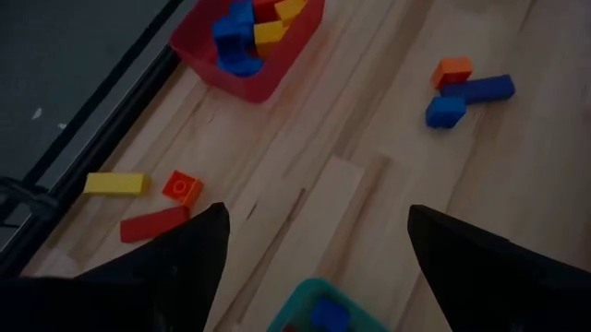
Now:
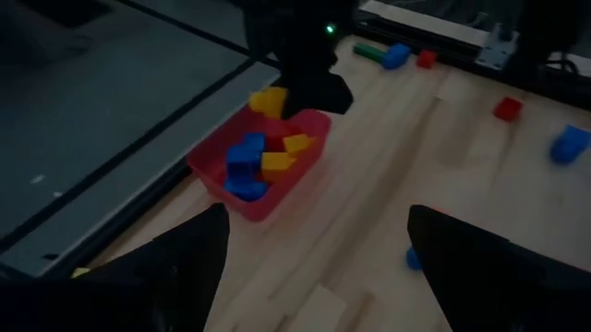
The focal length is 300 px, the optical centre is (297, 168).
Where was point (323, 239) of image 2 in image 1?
[333, 111]
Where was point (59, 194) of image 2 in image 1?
[64, 125]
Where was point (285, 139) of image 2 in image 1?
[277, 5]
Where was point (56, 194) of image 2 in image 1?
[61, 125]
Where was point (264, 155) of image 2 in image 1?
[256, 28]
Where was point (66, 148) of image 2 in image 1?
[54, 77]
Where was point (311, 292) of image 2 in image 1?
[326, 164]
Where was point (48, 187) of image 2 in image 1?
[50, 120]
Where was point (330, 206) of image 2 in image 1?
[337, 75]
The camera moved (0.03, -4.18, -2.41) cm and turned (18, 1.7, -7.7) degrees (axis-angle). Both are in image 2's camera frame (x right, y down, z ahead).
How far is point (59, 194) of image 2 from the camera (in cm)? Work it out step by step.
In image 1: (64, 125)
Lens distortion: small
With the camera's turn undone = (64, 125) rotated by (-18, -1.7, 7.7) degrees = (54, 188)
Disparity in y = 188 - 194 = -6 px, too small to triangulate
Depth ~ 147.8 cm
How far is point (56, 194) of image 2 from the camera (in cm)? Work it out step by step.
In image 1: (61, 125)
Lens distortion: small
With the camera's turn undone = (61, 125) rotated by (-18, -1.7, 7.7) degrees = (51, 187)
Disparity in y = 187 - 194 = -7 px, too small to triangulate
Depth ~ 147.8 cm
